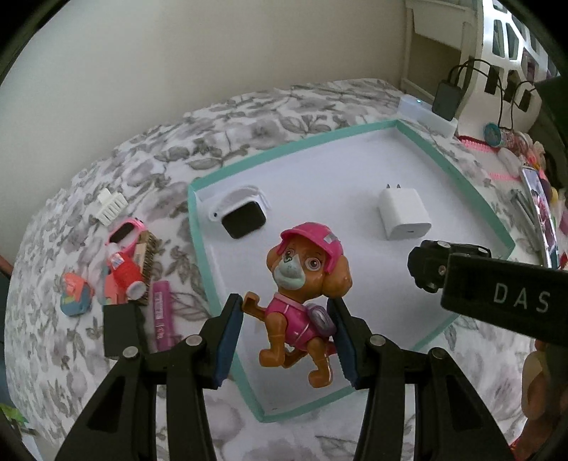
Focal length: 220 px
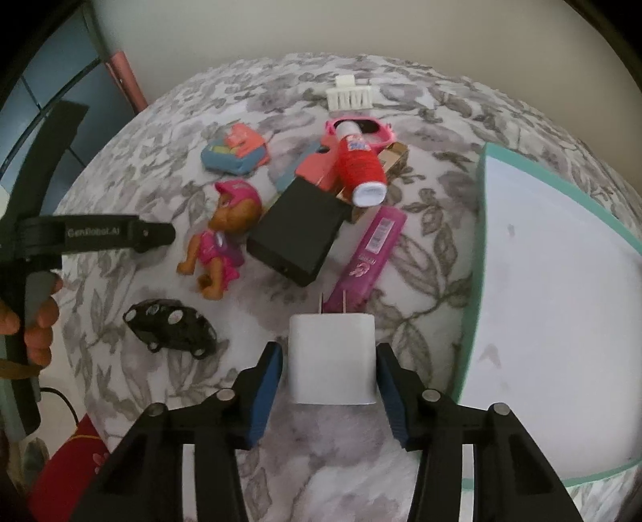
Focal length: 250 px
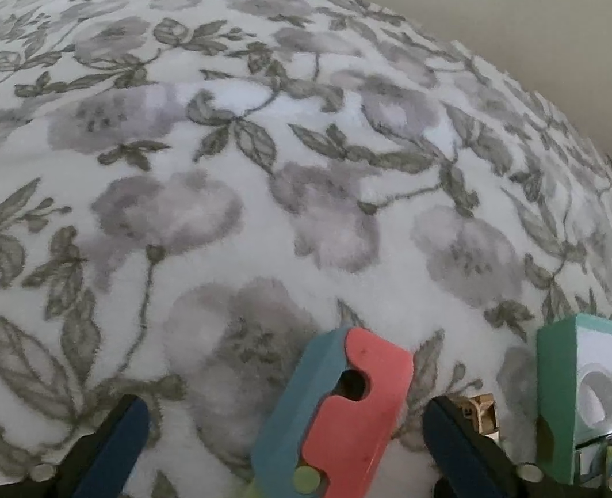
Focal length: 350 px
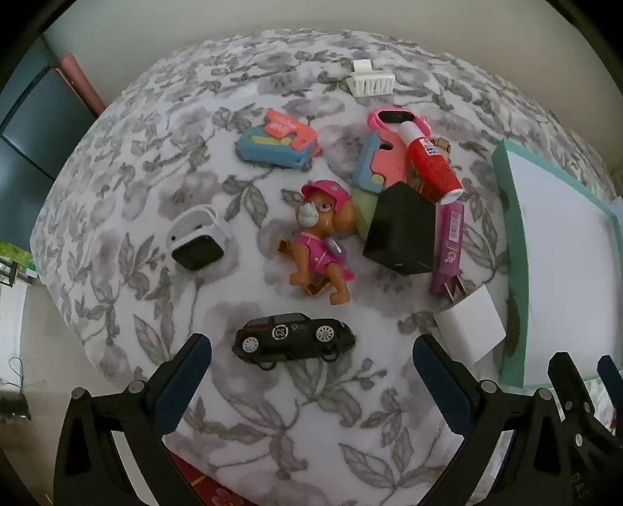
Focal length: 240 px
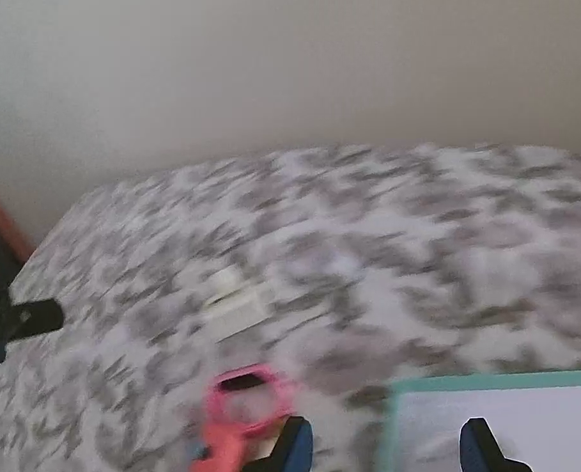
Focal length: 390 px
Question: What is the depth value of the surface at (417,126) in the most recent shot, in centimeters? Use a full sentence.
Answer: From the lens, the surface at (417,126) in the most recent shot is about 45.5 cm away.

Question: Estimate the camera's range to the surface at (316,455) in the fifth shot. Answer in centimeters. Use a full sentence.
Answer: Measured from the camera, the surface at (316,455) in the fifth shot is 21.7 cm away.

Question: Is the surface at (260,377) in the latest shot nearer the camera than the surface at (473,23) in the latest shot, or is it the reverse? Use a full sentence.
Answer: Weighing the surface at (260,377) in the latest shot against the surface at (473,23) in the latest shot for camera distance, the nearer is the surface at (260,377) in the latest shot.

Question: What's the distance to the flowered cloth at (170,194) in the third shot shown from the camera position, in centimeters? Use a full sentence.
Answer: The z-distance from the camera to the flowered cloth at (170,194) in the third shot shown is 15.5 cm.

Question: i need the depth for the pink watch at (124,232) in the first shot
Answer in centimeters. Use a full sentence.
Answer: The camera depth at the pink watch at (124,232) in the first shot is 23.0 cm.

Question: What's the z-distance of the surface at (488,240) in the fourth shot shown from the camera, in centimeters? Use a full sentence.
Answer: The surface at (488,240) in the fourth shot shown lies at roughly 16.4 cm from the camera.

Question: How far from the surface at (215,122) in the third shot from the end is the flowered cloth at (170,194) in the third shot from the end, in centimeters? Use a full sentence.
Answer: Going straight from the flowered cloth at (170,194) in the third shot from the end to the surface at (215,122) in the third shot from the end covers 5.2 cm.

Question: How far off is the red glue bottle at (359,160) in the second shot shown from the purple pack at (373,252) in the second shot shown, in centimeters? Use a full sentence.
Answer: Going straight from the purple pack at (373,252) in the second shot shown to the red glue bottle at (359,160) in the second shot shown covers 5.7 cm.

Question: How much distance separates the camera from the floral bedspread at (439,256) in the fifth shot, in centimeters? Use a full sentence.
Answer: From the lens, the floral bedspread at (439,256) in the fifth shot is about 28.5 cm away.

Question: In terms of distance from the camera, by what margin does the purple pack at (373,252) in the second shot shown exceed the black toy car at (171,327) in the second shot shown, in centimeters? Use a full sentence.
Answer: The purple pack at (373,252) in the second shot shown is farther from the camera than the black toy car at (171,327) in the second shot shown by 2.6 cm.

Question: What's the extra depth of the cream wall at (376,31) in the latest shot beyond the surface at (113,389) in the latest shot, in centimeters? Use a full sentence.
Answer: With the surface at (113,389) in the latest shot set to zero depth, the cream wall at (376,31) in the latest shot sits at 7.5 cm.

